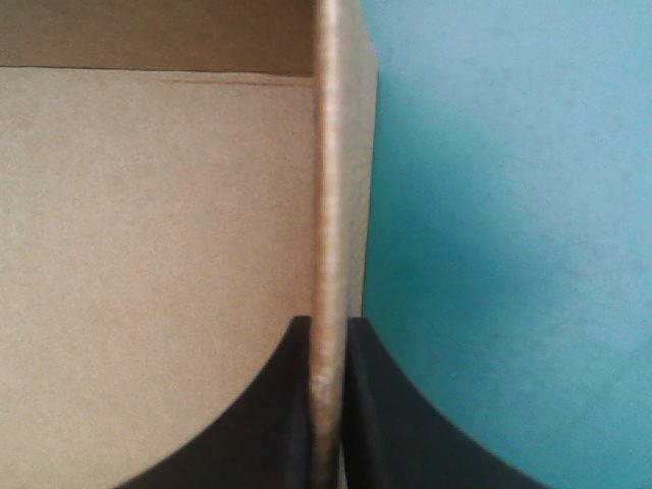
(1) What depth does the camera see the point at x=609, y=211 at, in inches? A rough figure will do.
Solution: 6 in
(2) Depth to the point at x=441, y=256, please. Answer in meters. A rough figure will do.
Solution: 0.17 m
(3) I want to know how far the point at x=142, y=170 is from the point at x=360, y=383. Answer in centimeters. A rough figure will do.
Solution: 13 cm
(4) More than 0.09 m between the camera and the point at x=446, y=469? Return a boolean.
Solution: False
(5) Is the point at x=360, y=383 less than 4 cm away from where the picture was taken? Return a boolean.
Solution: False
